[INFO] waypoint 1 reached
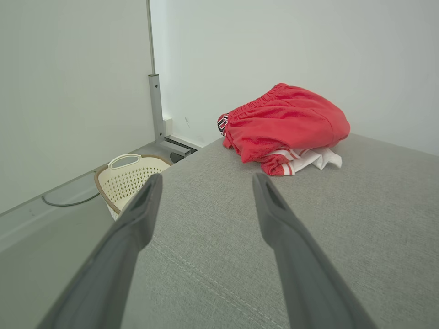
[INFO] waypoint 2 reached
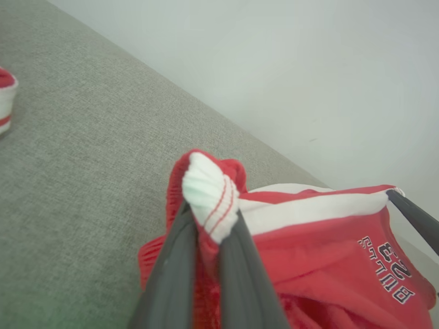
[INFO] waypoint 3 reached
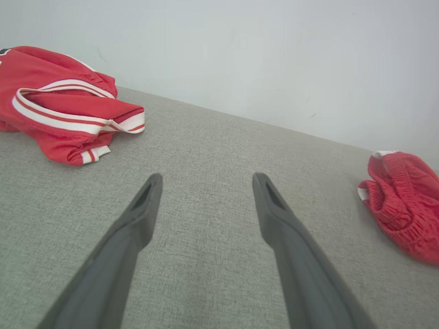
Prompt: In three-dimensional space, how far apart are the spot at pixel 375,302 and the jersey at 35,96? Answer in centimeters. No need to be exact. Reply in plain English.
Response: About 39 centimeters.

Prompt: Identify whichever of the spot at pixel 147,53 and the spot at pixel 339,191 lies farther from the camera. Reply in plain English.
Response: The spot at pixel 147,53, I'd say.

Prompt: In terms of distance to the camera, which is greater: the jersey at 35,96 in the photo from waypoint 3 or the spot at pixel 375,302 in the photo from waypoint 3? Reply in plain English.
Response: I'd go with the jersey at 35,96 in the photo from waypoint 3.

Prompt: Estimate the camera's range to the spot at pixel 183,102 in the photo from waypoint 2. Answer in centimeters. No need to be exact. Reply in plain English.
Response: Estimated at 27 centimeters.

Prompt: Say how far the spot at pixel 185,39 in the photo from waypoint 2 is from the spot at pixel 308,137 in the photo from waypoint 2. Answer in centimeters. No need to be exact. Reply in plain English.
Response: Looks like 31 centimeters.

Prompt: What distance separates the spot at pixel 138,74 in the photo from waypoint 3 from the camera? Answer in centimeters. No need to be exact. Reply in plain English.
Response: Around 59 centimeters.

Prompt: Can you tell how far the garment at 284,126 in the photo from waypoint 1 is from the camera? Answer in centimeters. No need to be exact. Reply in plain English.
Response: I'd say 34 centimeters.

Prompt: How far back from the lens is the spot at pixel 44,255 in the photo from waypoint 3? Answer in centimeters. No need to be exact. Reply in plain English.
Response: It's about 15 centimeters away.

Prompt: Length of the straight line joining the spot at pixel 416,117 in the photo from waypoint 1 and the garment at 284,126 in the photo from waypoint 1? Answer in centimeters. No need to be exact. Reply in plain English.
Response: About 49 centimeters, straight-line.

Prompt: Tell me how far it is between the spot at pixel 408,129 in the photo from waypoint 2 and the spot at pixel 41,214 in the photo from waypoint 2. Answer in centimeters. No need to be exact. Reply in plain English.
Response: Around 59 centimeters, point to point.

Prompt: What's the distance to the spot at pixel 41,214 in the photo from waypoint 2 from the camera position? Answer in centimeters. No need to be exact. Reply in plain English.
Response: The camera is 10 centimeters from the spot at pixel 41,214 in the photo from waypoint 2.

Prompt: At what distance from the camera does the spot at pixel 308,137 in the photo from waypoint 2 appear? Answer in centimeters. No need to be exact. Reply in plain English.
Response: The camera is 48 centimeters from the spot at pixel 308,137 in the photo from waypoint 2.

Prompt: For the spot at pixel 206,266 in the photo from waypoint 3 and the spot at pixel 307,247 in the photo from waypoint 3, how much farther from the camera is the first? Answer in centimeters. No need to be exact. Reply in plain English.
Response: That's about 11 centimeters.

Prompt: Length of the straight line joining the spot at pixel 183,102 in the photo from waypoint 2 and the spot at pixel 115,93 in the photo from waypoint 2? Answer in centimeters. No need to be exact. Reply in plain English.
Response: approx 9 centimeters

